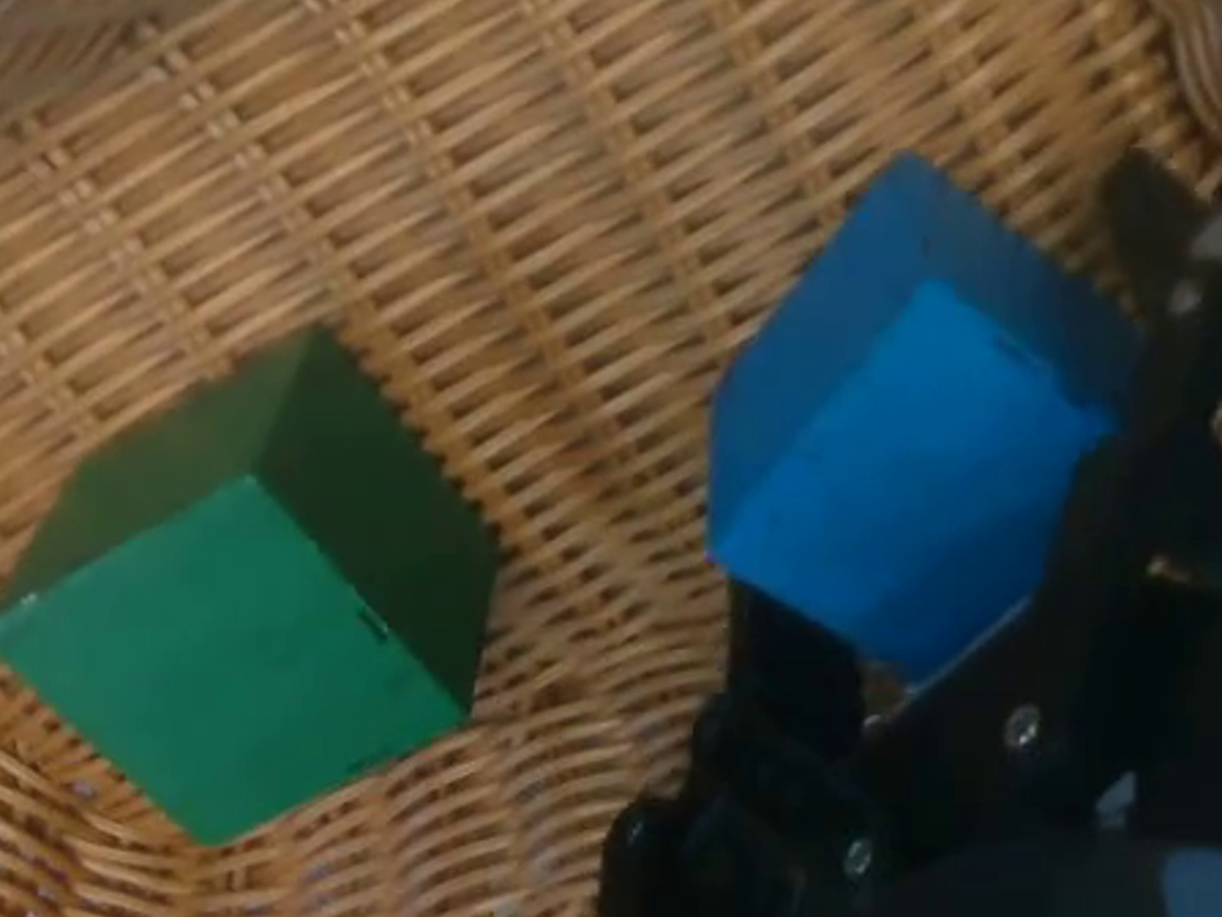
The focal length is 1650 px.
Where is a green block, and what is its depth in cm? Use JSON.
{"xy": [249, 596], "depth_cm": 23.1}
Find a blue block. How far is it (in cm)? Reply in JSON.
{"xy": [909, 418], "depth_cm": 21.4}
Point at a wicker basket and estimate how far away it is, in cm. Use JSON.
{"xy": [538, 159], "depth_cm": 25.1}
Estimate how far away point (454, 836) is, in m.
0.304
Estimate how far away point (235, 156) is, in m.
0.252
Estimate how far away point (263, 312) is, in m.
0.264
